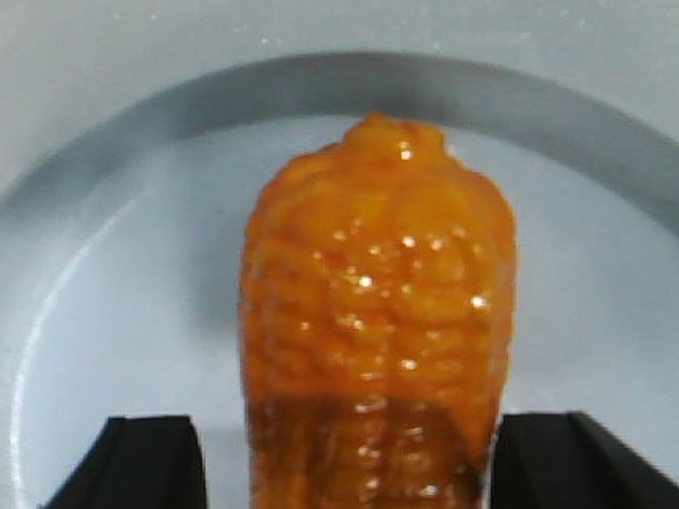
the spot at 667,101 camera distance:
14 centimetres
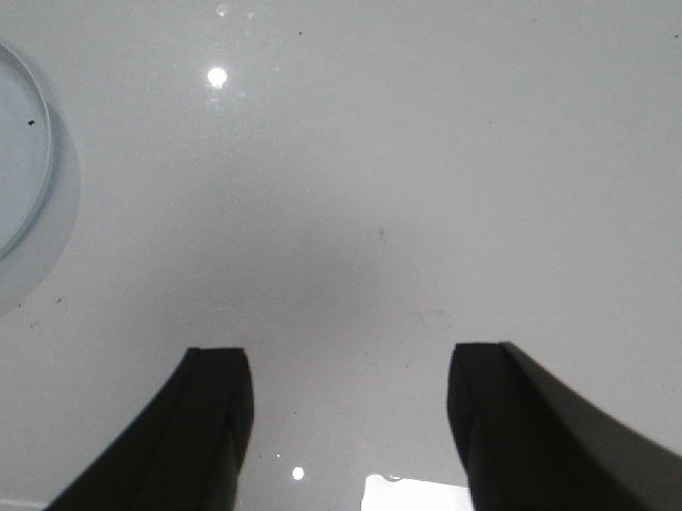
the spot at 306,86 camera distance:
36 centimetres
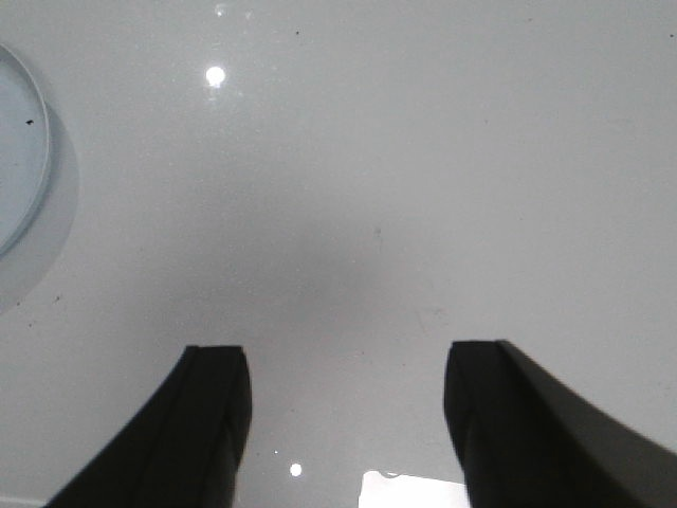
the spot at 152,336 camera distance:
32 centimetres
